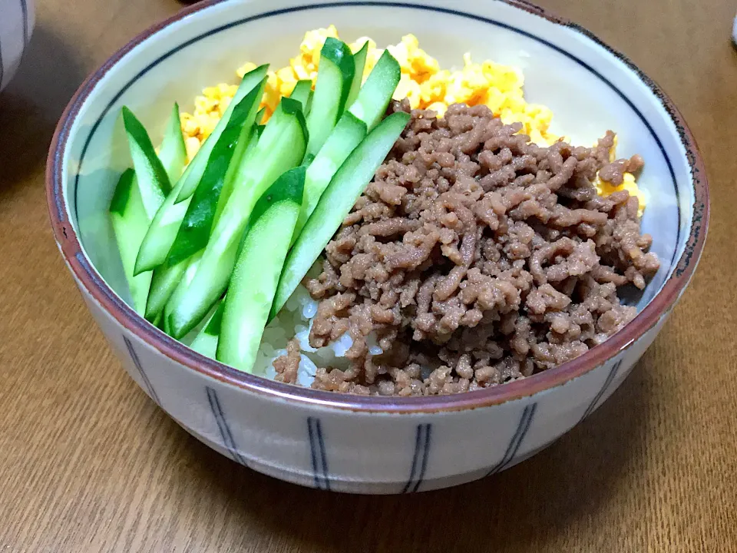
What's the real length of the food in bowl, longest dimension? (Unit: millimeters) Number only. 124
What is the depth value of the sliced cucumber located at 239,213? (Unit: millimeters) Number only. 212
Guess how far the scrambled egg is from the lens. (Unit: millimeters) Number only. 241
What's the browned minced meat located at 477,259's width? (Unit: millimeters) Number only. 90
